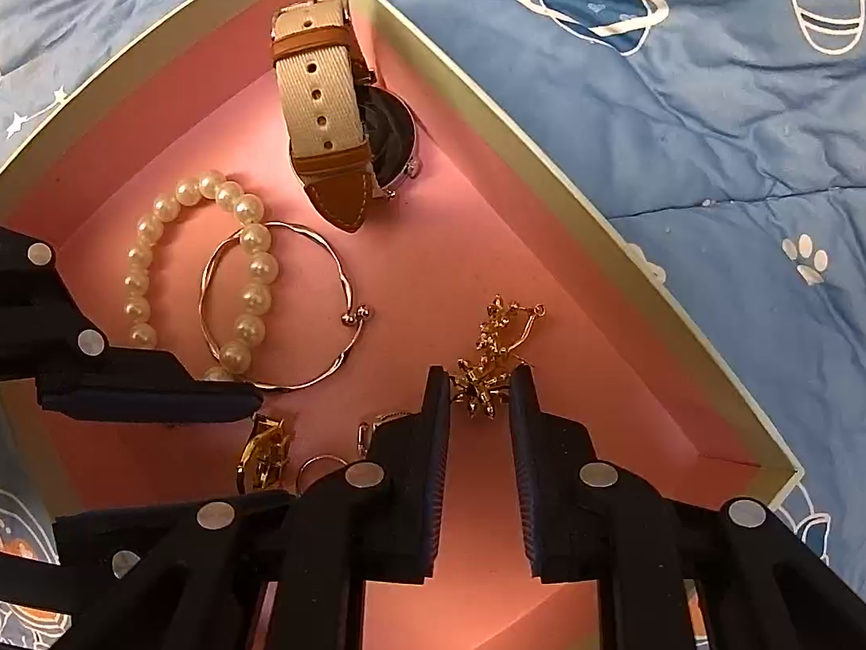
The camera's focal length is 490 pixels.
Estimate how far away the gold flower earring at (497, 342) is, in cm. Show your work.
True size: about 3.3 cm
Endpoints: (466, 410), (516, 303)
Apparent size = sqrt((516 - 466)^2 + (410 - 303)^2) = 118 px
Depth = focal length * true size / apparent size = 490 * 3.3 / 118 = 13.7 cm
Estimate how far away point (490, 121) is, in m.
0.108
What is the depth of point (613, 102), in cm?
15.7
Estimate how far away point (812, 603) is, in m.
0.044
